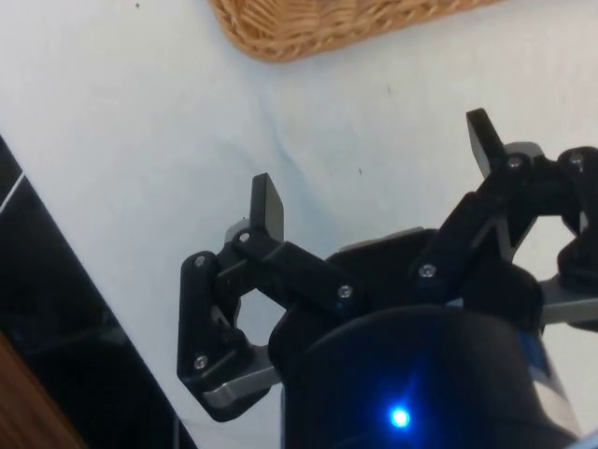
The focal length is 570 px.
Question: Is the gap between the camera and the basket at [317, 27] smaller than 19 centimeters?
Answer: no

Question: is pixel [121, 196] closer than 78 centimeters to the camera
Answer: yes

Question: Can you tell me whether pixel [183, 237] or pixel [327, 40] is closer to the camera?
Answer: pixel [327, 40]

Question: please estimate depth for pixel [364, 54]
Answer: about 39.8 centimeters

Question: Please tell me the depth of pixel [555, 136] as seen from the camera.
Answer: about 41.1 centimeters

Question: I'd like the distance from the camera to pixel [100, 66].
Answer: about 43.4 centimeters

